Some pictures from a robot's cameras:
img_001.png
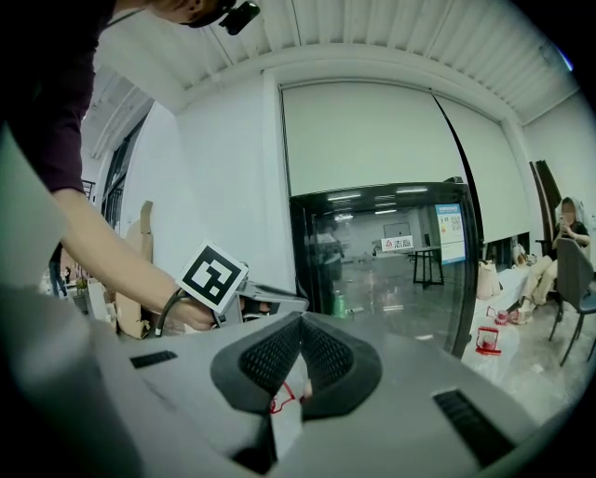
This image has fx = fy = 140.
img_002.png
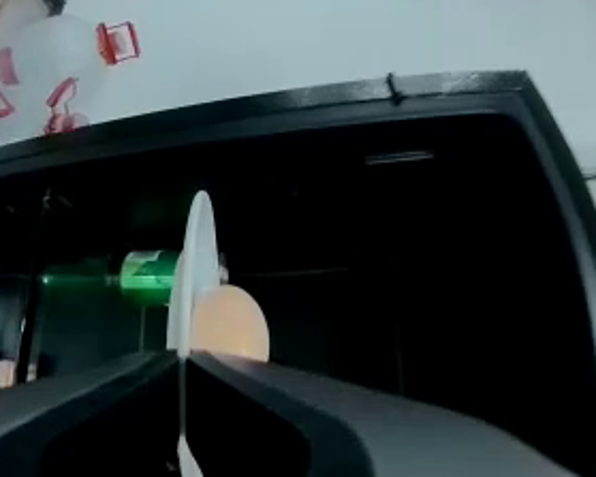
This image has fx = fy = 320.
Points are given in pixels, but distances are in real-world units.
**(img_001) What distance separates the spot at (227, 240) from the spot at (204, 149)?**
83.1cm.

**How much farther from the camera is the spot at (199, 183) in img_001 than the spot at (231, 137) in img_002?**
71.2cm.

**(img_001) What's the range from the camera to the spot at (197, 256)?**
14.5cm.

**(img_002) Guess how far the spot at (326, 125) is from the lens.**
20.3cm.

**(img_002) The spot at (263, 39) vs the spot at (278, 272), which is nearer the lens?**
The spot at (278, 272).

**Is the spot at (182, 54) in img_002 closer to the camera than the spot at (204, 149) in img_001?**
Yes.

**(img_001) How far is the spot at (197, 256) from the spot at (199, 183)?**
111.5cm.

